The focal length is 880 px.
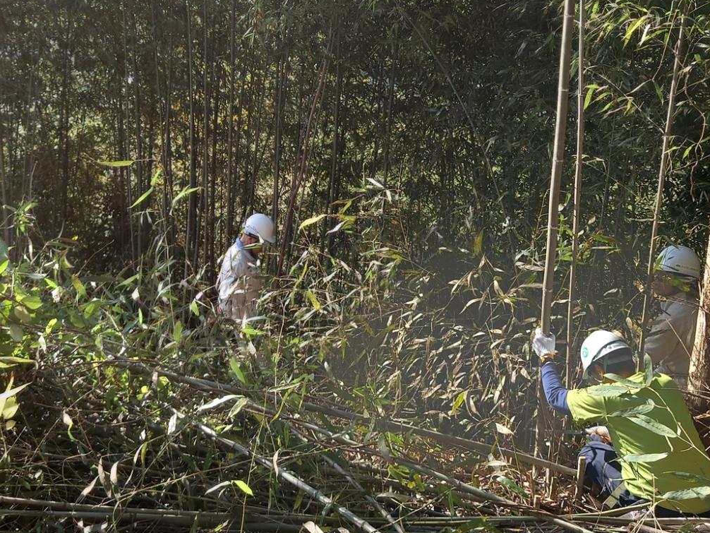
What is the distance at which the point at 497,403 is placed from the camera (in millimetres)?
3224

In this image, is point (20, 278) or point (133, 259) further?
point (133, 259)

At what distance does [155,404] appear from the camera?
8.76ft

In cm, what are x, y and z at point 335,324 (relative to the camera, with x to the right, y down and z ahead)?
(-7, 20, 316)

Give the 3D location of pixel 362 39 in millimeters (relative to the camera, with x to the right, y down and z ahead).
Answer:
(42, -1357, 5209)

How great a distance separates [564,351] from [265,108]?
3.11 m

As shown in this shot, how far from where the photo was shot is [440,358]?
3.76m

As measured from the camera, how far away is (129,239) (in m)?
6.43

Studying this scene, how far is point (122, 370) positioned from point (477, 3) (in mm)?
3074

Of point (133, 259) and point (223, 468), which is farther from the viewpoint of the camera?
point (133, 259)

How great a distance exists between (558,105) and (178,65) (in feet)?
13.0

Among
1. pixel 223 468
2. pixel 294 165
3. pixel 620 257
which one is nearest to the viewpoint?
pixel 223 468

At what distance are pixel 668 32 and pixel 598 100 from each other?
62 centimetres

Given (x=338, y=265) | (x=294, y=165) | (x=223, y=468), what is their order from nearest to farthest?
1. (x=223, y=468)
2. (x=338, y=265)
3. (x=294, y=165)

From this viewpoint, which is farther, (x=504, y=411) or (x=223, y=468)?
(x=504, y=411)

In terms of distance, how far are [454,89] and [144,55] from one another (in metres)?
2.52

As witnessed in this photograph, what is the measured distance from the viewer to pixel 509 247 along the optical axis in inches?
180

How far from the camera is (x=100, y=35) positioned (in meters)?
6.23

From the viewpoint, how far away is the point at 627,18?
3.30 m

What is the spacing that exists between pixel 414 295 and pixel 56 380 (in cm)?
142

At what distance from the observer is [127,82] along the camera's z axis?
635 centimetres

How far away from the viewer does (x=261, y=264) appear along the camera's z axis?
433cm

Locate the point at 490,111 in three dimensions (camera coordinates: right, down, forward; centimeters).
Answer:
(72, -84, 482)
